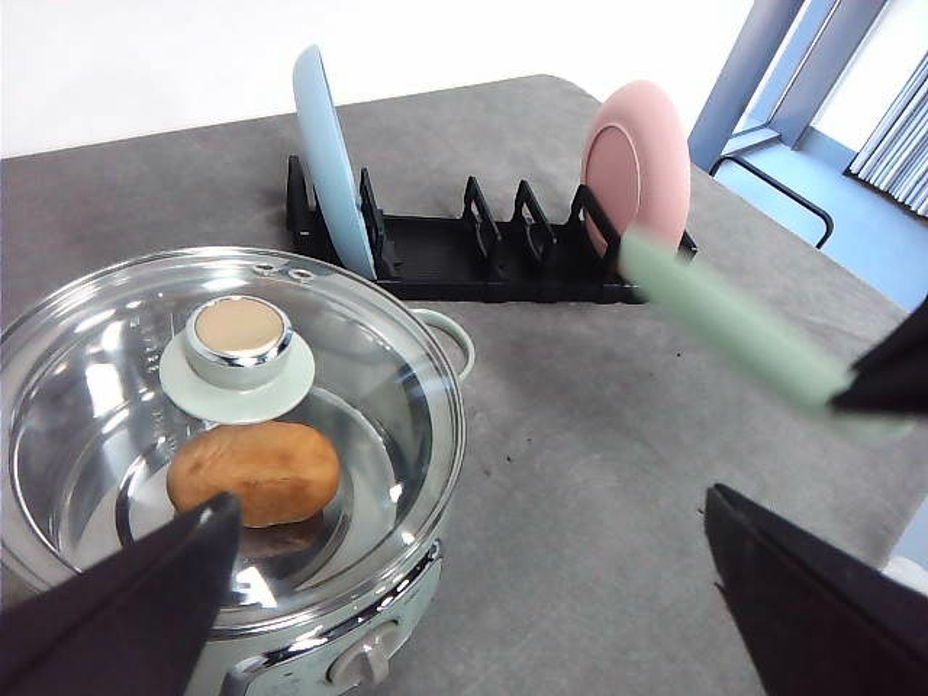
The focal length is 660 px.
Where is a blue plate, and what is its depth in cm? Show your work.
Location: (326, 163)
Endpoints: (307, 172), (349, 160)
Size in pixels = sqrt((349 - 307)^2 + (172 - 160)^2) = 44 px
True size ≈ 3.4 cm
Depth = focal length * true size / size in pixels = 660 * 3.4 / 44 = 51.0 cm
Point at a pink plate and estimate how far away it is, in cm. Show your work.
Location: (635, 158)
Endpoints: (626, 227), (657, 87)
Size in pixels = sqrt((657 - 626)^2 + (227 - 87)^2) = 143 px
True size ≈ 13.0 cm
Depth = focal length * true size / size in pixels = 660 * 13.0 / 143 = 60.0 cm
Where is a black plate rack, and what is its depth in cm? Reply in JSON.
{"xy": [471, 257], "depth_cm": 71.1}
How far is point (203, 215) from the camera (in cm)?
66.2
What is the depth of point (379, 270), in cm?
63.2
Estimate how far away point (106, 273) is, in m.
0.381
